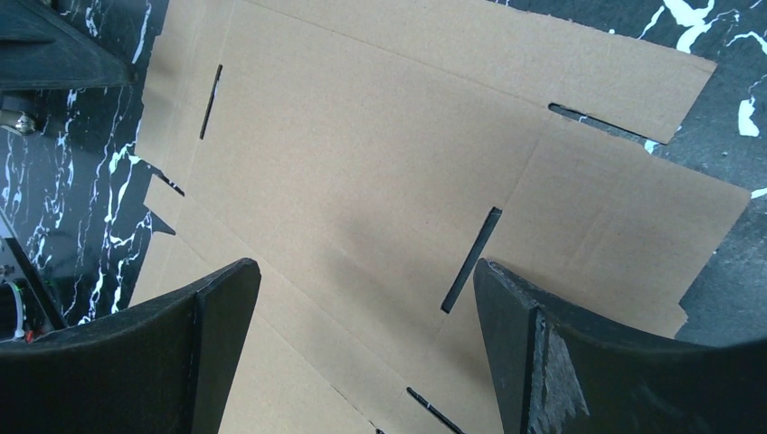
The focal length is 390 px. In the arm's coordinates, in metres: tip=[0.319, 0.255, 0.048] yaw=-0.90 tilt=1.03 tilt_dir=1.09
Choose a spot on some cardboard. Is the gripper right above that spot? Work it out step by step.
Cardboard: pixel (384, 131)
Spot straight below the gripper: (406, 261)
Offset right in the image ≈ -0.010 m
Offset up in the image ≈ 0.060 m
Image right, in the arm's axes = (cos(yaw), sin(yaw)) = (cos(-0.90), sin(-0.90)) = (0.622, -0.783)
Image up, in the arm's axes = (-sin(yaw), cos(yaw)) = (0.783, 0.622)
Move = offset right × image right + offset up × image up = -0.010 × (0.622, -0.783) + 0.060 × (0.783, 0.622) = (0.041, 0.045) m
New position = tip + move = (0.319, 0.255) + (0.041, 0.045) = (0.360, 0.300) m
Length of the move = √(0.041² + 0.045²) = 0.061 m
Lined up (within 0.02 m)? 0.061 ≥ 0.02, so no
